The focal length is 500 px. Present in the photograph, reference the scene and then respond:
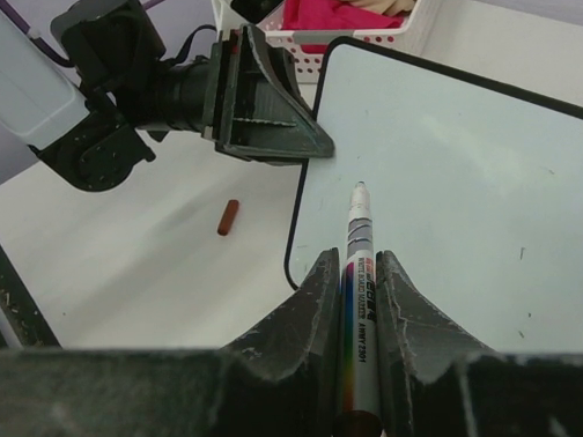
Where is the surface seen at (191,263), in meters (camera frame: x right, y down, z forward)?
(-0.096, 0.044, 0.515)

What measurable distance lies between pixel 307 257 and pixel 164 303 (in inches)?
6.34

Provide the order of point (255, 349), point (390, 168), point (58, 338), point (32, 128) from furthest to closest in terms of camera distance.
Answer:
1. point (58, 338)
2. point (32, 128)
3. point (390, 168)
4. point (255, 349)

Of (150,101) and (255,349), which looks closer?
(255,349)

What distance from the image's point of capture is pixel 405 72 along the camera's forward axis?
30.6 centimetres

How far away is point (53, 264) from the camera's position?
0.572 metres

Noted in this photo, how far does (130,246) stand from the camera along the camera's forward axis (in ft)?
1.826

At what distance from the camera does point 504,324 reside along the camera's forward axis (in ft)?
0.912

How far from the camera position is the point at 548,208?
0.248m

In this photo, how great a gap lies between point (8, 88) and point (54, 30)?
5.3 cm

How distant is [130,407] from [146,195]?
596 millimetres

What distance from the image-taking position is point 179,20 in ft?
2.630

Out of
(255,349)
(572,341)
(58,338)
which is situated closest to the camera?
(255,349)

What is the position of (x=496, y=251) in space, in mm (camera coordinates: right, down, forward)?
(119, 19, 275)

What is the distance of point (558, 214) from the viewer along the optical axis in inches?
9.62

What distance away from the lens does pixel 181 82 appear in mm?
418

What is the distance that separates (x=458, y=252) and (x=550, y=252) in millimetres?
57

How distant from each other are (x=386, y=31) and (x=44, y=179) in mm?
471

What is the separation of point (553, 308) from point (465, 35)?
51.8 cm

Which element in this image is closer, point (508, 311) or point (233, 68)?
point (508, 311)

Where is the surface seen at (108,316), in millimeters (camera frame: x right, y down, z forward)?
(-169, 91, 501)

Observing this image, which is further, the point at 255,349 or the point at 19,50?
the point at 19,50

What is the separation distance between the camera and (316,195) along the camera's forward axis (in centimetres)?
38.8
